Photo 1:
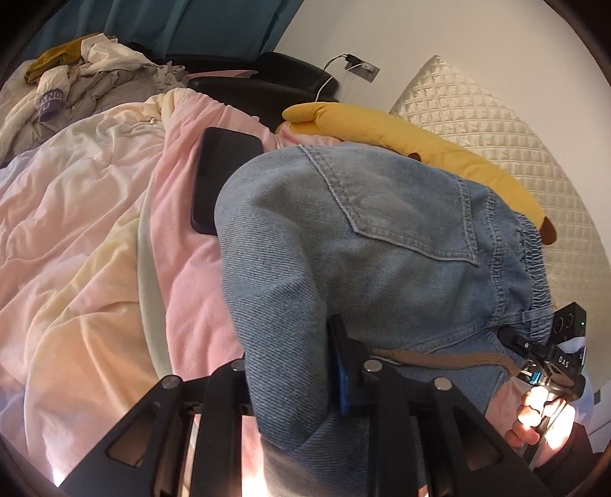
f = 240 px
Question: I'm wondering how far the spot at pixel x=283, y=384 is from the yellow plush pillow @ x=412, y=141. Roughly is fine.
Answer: 62 centimeters

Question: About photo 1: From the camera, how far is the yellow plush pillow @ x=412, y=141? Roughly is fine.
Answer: 50 centimeters

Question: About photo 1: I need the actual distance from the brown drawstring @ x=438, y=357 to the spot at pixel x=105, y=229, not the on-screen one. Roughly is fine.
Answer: 27 centimeters

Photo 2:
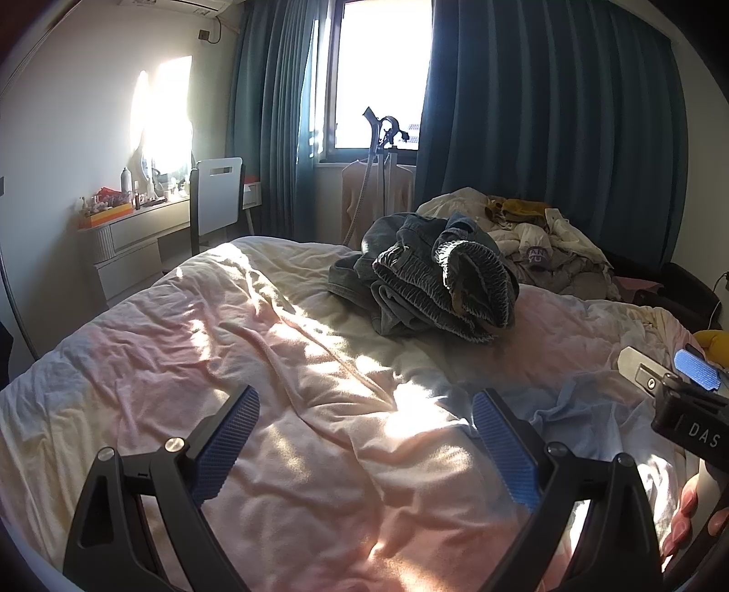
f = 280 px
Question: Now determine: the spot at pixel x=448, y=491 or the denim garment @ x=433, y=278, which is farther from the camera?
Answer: The denim garment @ x=433, y=278

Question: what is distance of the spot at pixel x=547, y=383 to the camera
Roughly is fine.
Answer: 30 centimeters

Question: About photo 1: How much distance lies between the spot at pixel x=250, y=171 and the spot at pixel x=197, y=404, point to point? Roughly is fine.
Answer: 13 centimeters

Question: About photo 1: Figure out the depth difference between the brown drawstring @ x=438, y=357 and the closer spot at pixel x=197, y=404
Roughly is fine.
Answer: 6 centimeters

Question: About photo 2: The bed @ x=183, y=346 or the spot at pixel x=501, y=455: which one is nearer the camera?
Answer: The spot at pixel x=501, y=455

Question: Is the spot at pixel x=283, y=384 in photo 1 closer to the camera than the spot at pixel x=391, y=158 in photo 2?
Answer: Yep

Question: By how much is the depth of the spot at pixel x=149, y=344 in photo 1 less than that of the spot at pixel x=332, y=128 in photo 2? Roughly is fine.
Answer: 143 centimeters

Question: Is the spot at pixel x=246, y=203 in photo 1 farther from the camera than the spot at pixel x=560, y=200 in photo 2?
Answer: Nope

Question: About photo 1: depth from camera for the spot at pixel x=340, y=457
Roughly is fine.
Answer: 7 centimeters

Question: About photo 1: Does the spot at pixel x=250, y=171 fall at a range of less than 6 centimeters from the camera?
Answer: Nope

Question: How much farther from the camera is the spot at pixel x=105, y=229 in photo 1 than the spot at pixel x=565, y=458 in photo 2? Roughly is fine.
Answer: 8 centimeters

